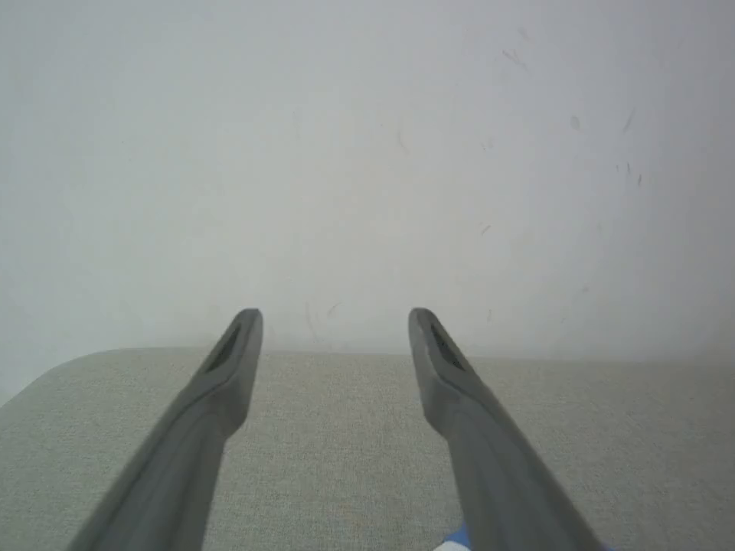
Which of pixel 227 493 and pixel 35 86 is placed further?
pixel 35 86

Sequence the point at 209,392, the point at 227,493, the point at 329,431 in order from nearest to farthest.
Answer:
1. the point at 209,392
2. the point at 227,493
3. the point at 329,431

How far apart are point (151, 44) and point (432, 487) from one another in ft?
1.791

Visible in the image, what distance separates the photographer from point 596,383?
0.395 m

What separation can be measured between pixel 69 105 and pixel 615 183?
69.9cm

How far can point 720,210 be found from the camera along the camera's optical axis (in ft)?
1.613

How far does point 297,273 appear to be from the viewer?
1.774 ft

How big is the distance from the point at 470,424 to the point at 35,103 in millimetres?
641

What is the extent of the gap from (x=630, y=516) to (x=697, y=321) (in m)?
0.450

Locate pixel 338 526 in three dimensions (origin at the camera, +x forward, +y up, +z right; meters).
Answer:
(0.228, -0.160, -0.019)

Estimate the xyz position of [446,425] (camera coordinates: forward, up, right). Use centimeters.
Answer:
(7.9, -3.2, 1.7)

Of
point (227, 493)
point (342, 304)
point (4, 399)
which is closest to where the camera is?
point (227, 493)

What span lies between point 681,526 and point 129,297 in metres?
0.675

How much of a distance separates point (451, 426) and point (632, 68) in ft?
1.725

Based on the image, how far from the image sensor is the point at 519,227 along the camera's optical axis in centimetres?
50.5

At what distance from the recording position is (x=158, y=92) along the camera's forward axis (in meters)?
0.451

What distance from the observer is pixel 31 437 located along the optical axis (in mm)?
302

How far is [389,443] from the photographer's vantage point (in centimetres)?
29.7

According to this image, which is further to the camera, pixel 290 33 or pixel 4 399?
pixel 4 399

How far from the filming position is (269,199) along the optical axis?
499 mm

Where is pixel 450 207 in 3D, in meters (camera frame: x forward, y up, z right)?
(0.497, 0.089, 0.107)

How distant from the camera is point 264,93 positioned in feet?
1.478

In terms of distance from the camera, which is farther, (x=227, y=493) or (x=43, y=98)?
(x=43, y=98)
